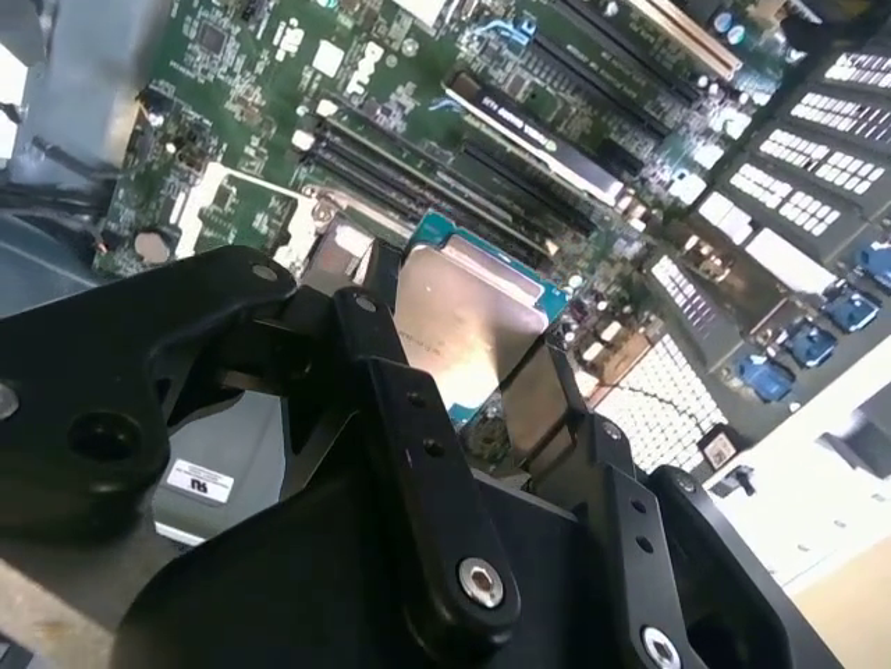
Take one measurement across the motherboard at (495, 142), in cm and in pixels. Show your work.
True span: about 33.0 cm
Opposite edges: (131, 142), (731, 142)
Span in pixels = 731 - 131 = 600 px
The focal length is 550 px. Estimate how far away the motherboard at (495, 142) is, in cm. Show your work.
Depth = focal length * true span / span in pixels = 550 * 33.0 / 600 = 30.2 cm
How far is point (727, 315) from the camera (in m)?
0.253
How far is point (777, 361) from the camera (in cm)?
23.2
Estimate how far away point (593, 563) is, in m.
0.081
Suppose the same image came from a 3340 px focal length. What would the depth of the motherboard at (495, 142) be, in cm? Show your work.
Depth = focal length * true span / span in pixels = 3340 * 33.0 / 600 = 183.7 cm
